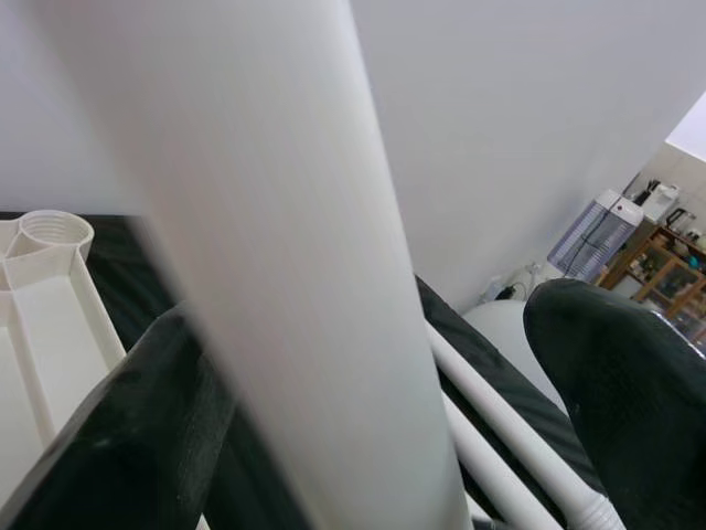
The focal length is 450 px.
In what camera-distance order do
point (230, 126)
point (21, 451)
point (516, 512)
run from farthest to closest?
point (516, 512) → point (21, 451) → point (230, 126)

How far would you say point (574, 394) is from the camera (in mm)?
80

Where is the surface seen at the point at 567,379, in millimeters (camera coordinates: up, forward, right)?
(-21, 82, 40)

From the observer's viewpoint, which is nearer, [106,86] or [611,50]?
[106,86]

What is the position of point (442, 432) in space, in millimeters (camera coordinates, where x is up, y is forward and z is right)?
(-31, 83, 16)

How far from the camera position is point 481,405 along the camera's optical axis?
53.1cm

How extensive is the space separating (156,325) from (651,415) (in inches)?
3.11

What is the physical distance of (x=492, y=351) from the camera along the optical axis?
698 millimetres

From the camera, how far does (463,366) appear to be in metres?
0.573

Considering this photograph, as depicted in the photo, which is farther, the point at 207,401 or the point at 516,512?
the point at 516,512

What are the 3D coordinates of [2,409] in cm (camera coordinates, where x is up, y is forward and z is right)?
(-9.2, 28.3, -22.5)

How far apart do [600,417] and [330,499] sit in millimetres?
46

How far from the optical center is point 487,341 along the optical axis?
2.337ft

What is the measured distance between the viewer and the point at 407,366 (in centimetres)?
7.0

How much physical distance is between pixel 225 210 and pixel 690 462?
0.230ft

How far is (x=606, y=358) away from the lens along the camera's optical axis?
7.3cm

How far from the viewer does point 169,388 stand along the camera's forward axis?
6.2 centimetres

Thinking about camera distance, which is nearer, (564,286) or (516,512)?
(564,286)

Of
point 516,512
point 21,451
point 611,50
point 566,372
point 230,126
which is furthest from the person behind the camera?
point 611,50

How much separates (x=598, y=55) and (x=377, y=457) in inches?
38.77

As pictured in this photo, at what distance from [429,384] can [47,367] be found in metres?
0.333

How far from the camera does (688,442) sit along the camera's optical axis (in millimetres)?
59
